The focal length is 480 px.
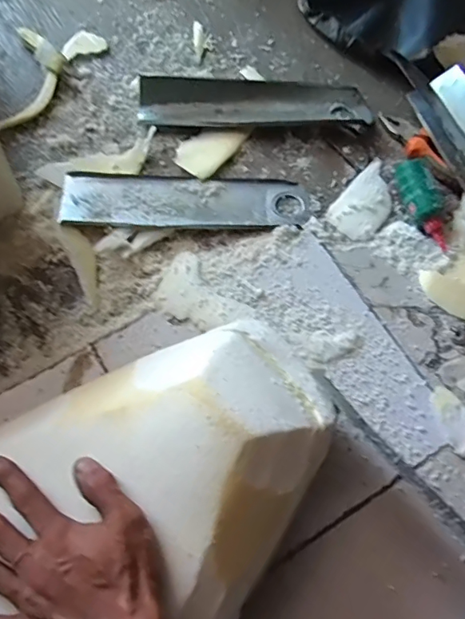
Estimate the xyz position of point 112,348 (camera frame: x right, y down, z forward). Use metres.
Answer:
(-0.134, 0.043, 0.542)

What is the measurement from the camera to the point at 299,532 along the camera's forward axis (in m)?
0.475

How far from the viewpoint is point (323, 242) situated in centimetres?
59.3

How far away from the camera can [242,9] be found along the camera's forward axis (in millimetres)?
723

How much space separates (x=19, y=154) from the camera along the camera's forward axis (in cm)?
62.9

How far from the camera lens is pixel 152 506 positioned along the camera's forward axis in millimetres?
371

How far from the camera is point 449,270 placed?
1.912 ft

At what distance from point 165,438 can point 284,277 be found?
26.8 cm

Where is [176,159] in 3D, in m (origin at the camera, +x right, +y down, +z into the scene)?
(-0.072, -0.195, 0.631)

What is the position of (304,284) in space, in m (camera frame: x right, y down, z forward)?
(0.084, -0.030, 0.572)

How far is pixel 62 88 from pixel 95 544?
587 millimetres

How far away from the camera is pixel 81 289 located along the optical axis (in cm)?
57.6

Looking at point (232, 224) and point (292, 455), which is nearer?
point (292, 455)

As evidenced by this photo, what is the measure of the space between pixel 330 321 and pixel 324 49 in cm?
41.7

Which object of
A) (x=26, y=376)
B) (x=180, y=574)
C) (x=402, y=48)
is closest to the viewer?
(x=180, y=574)

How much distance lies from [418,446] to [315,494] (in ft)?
0.401

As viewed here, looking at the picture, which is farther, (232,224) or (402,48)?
(402,48)

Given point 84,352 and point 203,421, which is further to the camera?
point 84,352

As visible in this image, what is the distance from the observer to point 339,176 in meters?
0.637

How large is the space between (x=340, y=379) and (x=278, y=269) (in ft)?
0.484

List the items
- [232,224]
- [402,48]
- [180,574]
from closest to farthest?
1. [180,574]
2. [232,224]
3. [402,48]

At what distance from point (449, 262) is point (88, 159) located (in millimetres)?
470

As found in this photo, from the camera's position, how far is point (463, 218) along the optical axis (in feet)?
1.963
